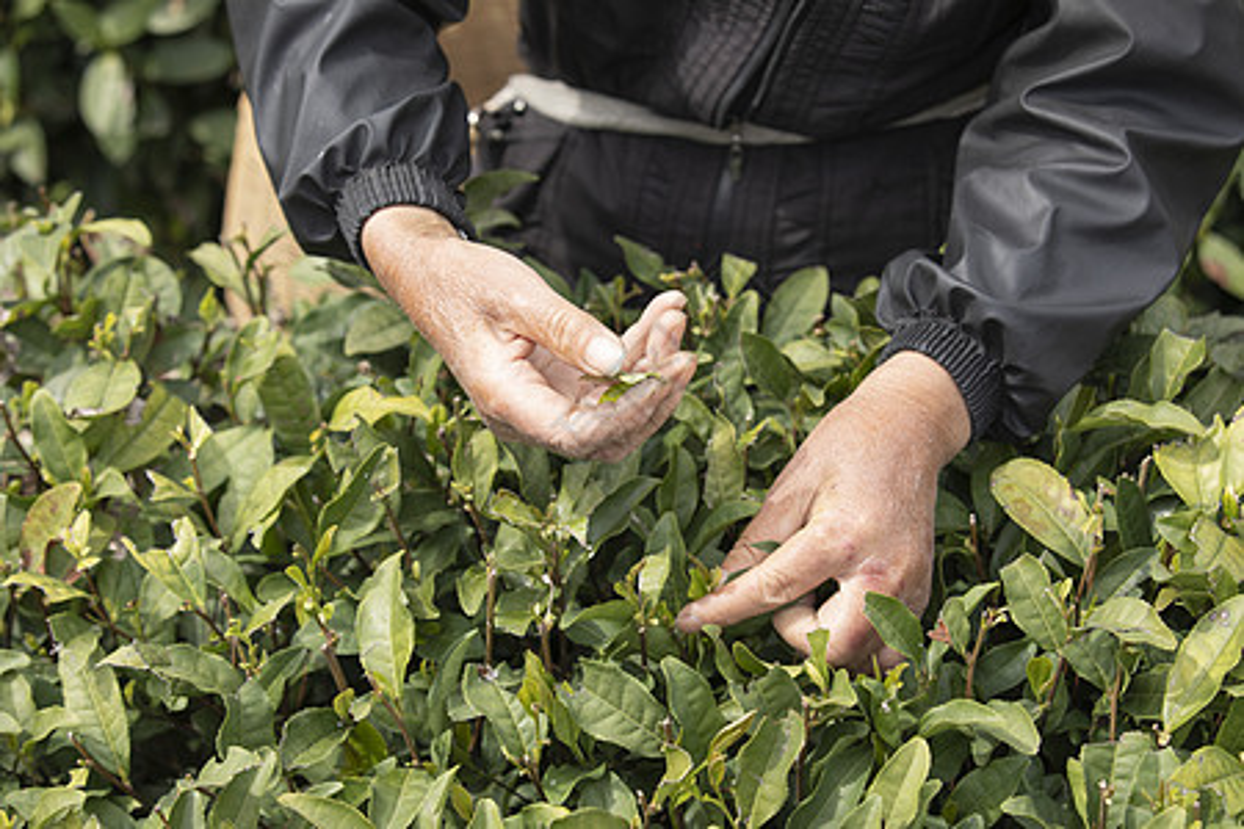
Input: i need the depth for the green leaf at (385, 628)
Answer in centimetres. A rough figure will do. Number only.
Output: 117
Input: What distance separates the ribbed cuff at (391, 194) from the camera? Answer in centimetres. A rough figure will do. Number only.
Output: 134
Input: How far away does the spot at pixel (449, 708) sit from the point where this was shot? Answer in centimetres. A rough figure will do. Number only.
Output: 118
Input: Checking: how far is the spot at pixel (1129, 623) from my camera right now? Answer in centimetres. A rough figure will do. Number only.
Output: 114
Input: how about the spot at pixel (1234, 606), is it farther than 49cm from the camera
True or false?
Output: True
